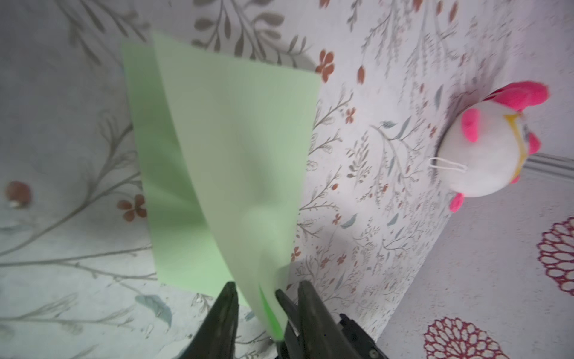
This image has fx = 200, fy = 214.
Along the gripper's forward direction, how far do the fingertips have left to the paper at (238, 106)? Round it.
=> Roughly 4 cm.
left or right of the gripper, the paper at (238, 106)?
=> Left.
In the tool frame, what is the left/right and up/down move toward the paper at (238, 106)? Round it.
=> Left: 1 cm / up: 7 cm.
